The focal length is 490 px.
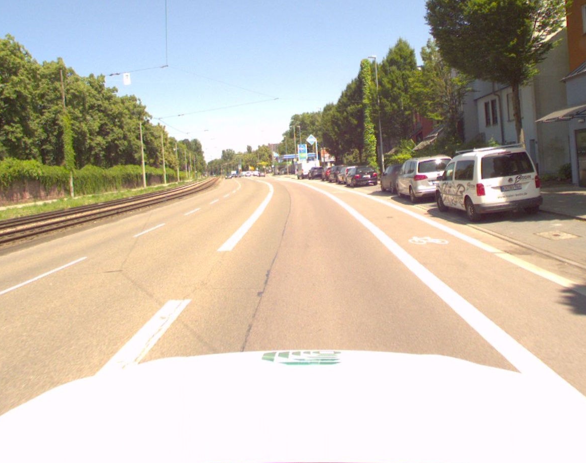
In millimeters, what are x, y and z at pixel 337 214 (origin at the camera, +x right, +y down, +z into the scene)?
(1440, -579, 15664)

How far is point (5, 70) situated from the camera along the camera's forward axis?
42907mm

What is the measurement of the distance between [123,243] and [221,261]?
493 centimetres

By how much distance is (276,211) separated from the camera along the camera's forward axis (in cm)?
1761

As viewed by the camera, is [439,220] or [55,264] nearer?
[55,264]

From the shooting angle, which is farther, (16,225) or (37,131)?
(37,131)

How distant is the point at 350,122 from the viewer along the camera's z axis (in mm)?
49093

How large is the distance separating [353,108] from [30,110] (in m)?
31.2

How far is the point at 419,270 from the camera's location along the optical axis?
24.6 ft

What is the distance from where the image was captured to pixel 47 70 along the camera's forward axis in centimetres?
5308

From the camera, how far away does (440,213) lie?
15158mm

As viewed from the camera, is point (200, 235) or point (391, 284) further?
point (200, 235)

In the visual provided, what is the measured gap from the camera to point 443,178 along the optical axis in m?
14.8

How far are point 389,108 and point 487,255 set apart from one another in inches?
1212

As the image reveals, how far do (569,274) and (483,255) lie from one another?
1711mm

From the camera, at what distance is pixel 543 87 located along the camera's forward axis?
22.9m

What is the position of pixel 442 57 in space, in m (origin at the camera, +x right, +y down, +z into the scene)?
(6.64, -7.64, 20.85)

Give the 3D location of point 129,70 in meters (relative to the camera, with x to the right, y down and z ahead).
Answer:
(-6.75, -6.60, 19.56)

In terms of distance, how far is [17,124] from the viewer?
43732 millimetres

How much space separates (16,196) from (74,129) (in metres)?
16.6

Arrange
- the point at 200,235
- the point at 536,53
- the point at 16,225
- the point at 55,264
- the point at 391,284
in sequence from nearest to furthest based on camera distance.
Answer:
the point at 391,284 < the point at 55,264 < the point at 200,235 < the point at 536,53 < the point at 16,225

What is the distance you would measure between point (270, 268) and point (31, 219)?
21.9m

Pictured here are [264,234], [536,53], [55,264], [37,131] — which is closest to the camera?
[55,264]
